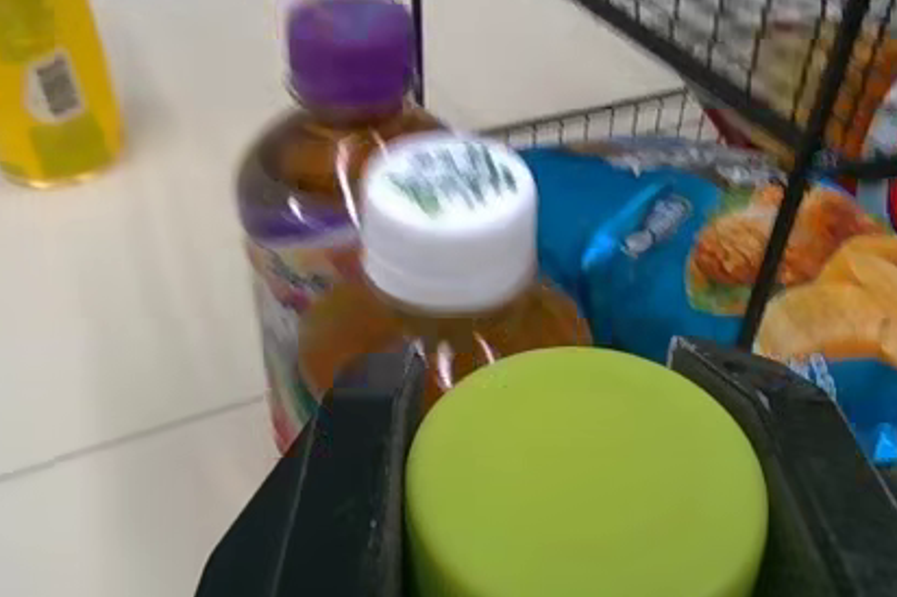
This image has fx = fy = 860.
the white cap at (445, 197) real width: 29 millimetres
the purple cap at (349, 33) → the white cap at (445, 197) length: 65 millimetres
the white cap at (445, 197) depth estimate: 141 millimetres
